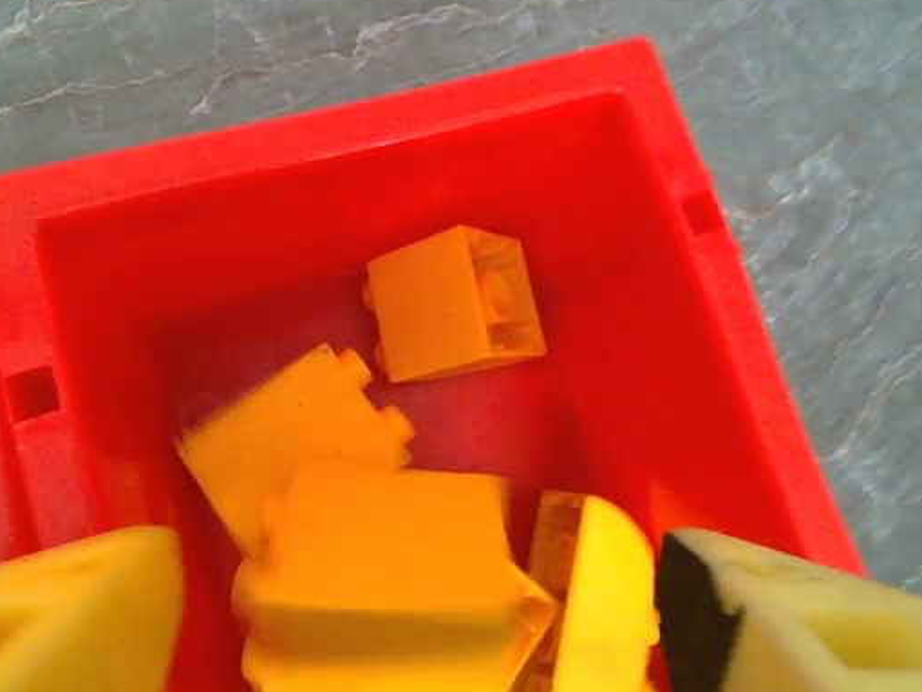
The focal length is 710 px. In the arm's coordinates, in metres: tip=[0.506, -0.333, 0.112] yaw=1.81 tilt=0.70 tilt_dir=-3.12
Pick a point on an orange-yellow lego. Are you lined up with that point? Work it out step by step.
Orange-yellow lego: pixel (452, 300)
Going straight down, the gripper lands at: (377, 541)
Offset right in the image ≈ 0.020 m
Offset up in the image ≈ 0.051 m
Image right, in the arm's axes = (cos(yaw), sin(yaw)) = (cos(1.81), sin(1.81)) = (-0.237, 0.972)
Image up, in the arm's axes = (-sin(yaw), cos(yaw)) = (-0.972, -0.237)
Move = offset right * image right + offset up * image up = 0.020 * (-0.237, 0.972) + 0.051 * (-0.972, -0.237) = (-0.054, 0.007) m
New position = tip + move = (0.506, -0.333) + (-0.054, 0.007) = (0.452, -0.326) m
Length of the move = sqrt((-0.054)^2 + 0.007^2) = 0.054 m
Lined up (within 0.02 m)? 0.054 >= 0.02, so no
